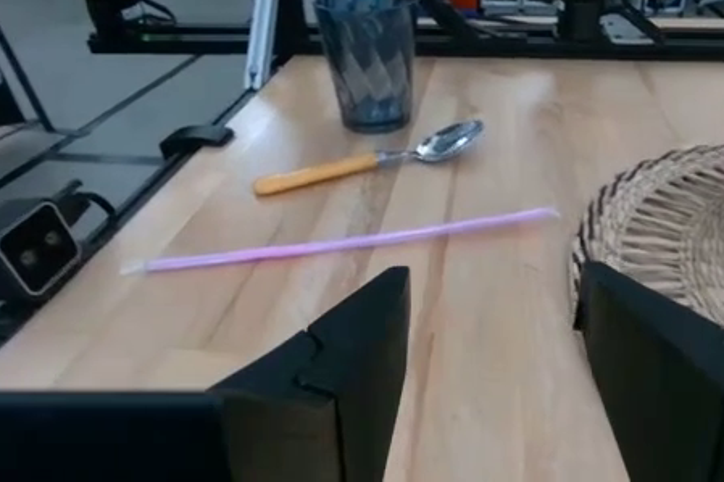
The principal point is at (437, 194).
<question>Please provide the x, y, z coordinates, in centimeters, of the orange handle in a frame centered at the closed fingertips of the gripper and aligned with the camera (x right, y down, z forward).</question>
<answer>(-14.1, -2.7, 29.1)</answer>
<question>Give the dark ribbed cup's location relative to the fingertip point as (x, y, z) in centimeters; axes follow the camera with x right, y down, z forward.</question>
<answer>(-7.0, -15.9, 31.4)</answer>
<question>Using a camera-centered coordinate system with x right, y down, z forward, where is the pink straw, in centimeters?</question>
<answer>(-11.2, 3.8, 33.7)</answer>
